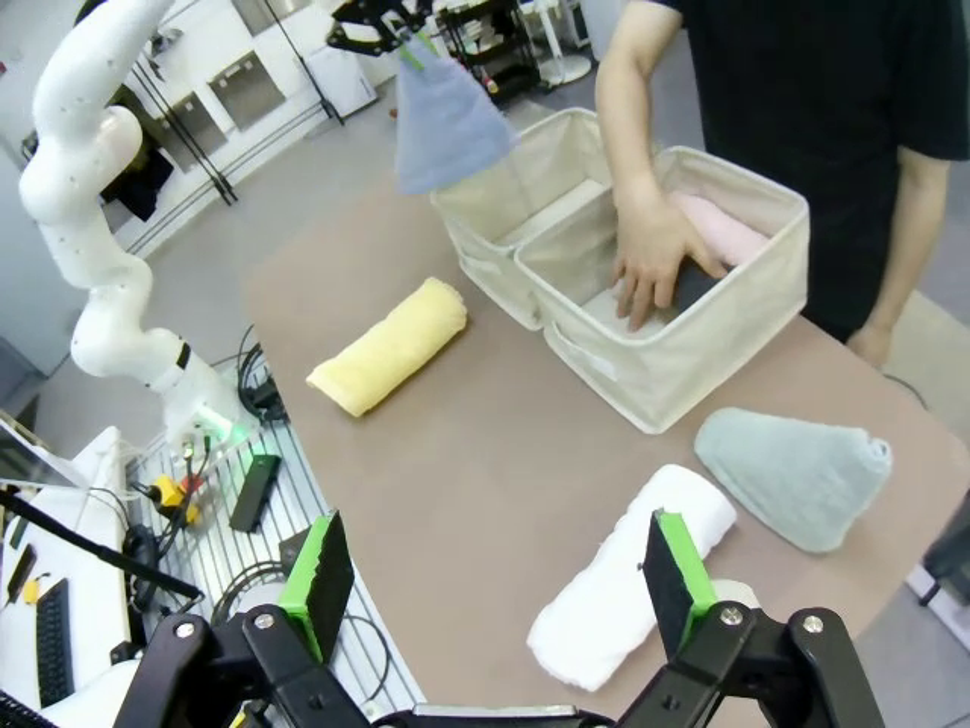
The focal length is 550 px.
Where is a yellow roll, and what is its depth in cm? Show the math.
Pixel: (369, 370)
Opposite edges: (331, 397), (460, 296)
Size in the image = sqrt((460 - 331)^2 + (397 - 296)^2) = 164 px
Physical size: about 21.7 cm
Depth = focal length * physical size / size in the image = 550 * 21.7 / 164 = 72.8 cm
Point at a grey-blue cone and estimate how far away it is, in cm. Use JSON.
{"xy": [807, 476], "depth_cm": 36.0}
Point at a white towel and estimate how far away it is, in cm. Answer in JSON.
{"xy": [600, 618], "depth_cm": 41.6}
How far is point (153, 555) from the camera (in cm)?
86.2
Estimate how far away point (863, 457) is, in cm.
29.0
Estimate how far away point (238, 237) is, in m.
3.30
